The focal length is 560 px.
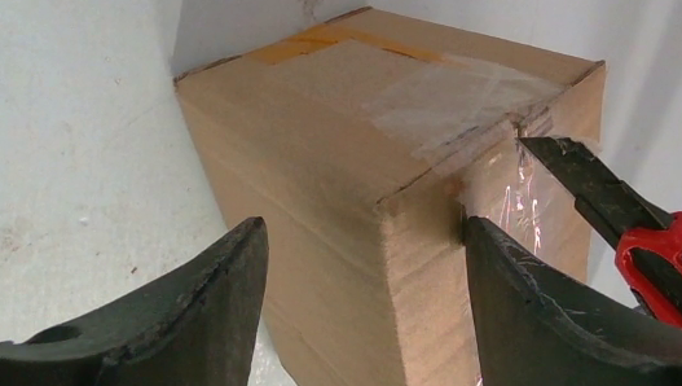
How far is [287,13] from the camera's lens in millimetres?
227

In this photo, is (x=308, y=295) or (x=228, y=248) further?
(x=308, y=295)

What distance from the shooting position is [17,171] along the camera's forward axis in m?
0.19

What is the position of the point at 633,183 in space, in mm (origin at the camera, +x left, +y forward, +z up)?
(-288, 529, 9)

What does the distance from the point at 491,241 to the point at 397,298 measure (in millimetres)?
34

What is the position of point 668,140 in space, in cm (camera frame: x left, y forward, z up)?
(-33.5, 54.5, 5.3)

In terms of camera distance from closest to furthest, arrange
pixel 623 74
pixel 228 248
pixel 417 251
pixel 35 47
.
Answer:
pixel 228 248 < pixel 417 251 < pixel 35 47 < pixel 623 74

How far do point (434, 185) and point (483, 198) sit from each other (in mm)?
20

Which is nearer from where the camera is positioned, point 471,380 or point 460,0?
point 471,380

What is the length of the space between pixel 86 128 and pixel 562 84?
0.16 meters

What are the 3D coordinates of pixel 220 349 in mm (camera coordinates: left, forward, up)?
(22, 106, -29)

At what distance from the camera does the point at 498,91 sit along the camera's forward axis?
0.16 meters

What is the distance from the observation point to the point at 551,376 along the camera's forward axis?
0.259 feet

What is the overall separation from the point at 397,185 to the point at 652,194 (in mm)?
548

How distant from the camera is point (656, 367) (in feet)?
0.16

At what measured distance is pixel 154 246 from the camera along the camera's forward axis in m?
0.23

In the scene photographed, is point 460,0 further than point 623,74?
No

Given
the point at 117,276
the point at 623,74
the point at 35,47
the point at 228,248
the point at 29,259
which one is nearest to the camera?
the point at 228,248

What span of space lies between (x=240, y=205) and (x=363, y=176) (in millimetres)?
84

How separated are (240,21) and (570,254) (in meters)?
0.15

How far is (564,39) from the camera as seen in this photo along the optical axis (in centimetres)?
35.9

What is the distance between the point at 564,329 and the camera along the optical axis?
7.5 centimetres

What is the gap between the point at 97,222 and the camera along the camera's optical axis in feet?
0.71
